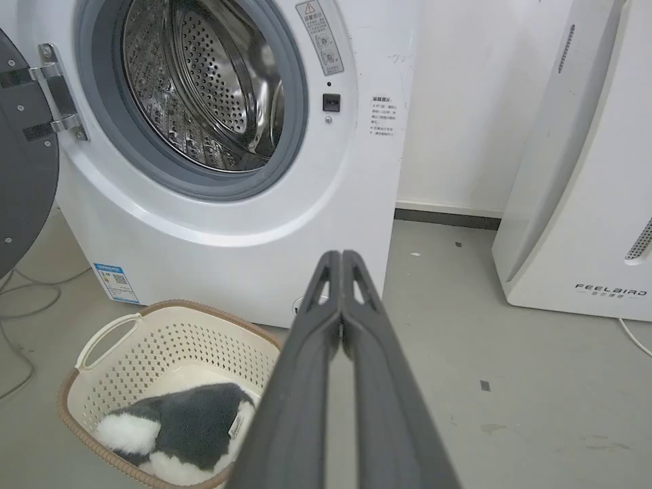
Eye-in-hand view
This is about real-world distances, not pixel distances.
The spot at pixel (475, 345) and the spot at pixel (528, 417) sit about 16cm from each other.
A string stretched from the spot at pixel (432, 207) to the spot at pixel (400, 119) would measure 65cm.
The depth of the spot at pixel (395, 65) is 37cm.
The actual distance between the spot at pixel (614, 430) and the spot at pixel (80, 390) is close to 87cm.
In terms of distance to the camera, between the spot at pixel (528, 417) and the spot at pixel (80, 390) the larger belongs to the spot at pixel (528, 417).
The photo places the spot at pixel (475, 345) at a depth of 70cm.
